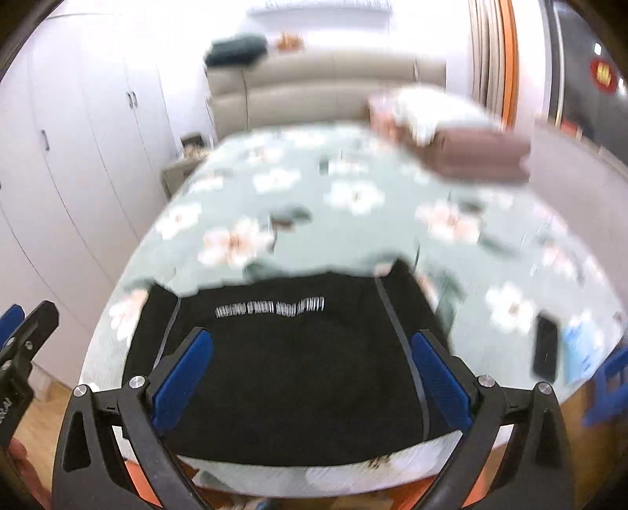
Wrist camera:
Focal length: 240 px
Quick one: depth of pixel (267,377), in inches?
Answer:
12.2 in
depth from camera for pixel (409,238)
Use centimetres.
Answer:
61.0 cm
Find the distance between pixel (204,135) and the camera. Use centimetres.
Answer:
183.9 cm
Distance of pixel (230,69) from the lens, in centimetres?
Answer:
132.5 cm
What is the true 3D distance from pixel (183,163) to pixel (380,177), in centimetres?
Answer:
157.3 cm
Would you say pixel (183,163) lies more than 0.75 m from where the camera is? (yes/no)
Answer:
yes
